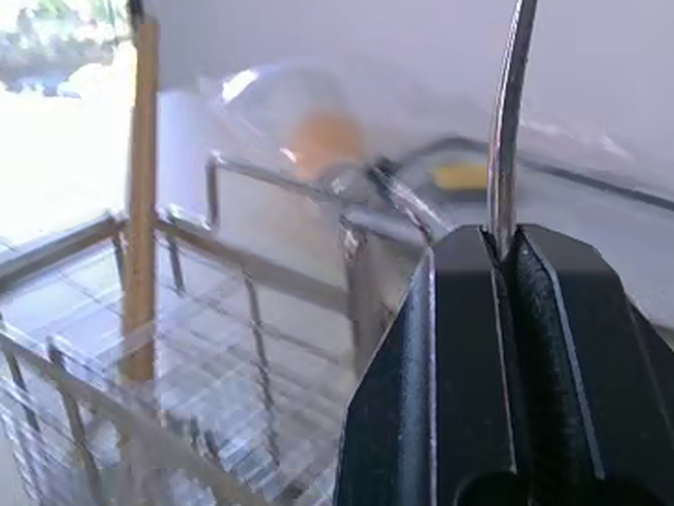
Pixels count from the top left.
What's the front-to-back distance from point x=465, y=380 to point x=463, y=240, relative to the camera?

Approximately 2.1 centimetres.

Point x=550, y=379 is how far from the camera?

Around 6.8 centimetres.

Based on this photo, what's the distance between point x=469, y=336 and point x=484, y=362?

That's roughly 0.3 centimetres.

So how far away from us is point x=484, y=362 in this picture?

The camera is 6.5 centimetres from point x=484, y=362.

From where this photo was taken, how far away is point x=624, y=332?

Its depth is about 6.7 centimetres.

How far off is point x=591, y=341 from whoever took this picture?

Point x=591, y=341 sits about 6.6 centimetres away.

please estimate depth for point x=469, y=336

Point x=469, y=336 sits about 6.8 centimetres away.

What's the straight distance from point x=591, y=341 over to point x=624, y=332?

Somewhere around 0.4 centimetres.

